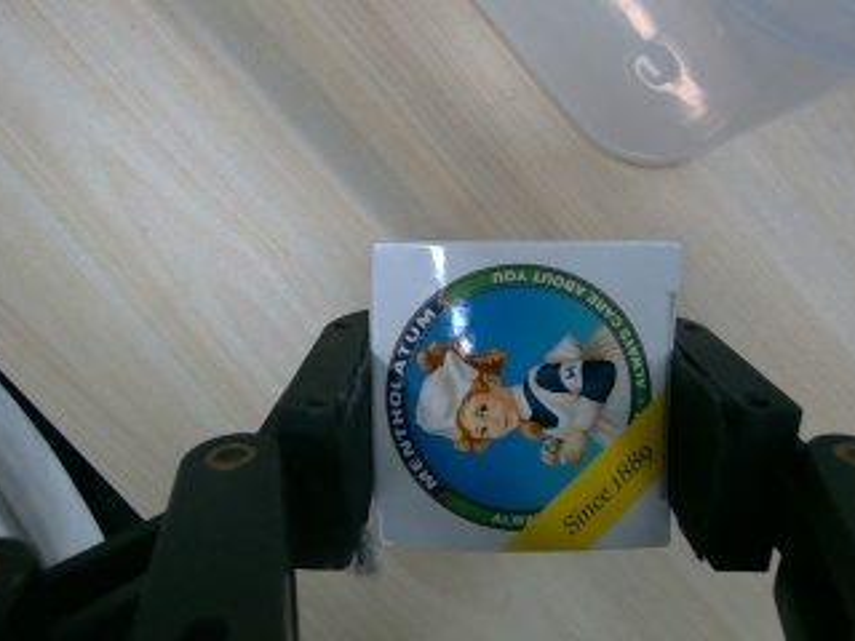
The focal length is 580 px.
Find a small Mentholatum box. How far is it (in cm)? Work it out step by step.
Location: (522, 327)
Edges: (526, 244), (526, 548)
Apparent size = 548 − 244 = 304 px
True size ≈ 4.6 cm
Depth = focal length × true size ÷ apparent size = 580 × 4.6 ÷ 304 = 8.8 cm
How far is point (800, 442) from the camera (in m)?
0.07
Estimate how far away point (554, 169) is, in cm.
16.8
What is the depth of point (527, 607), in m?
0.18
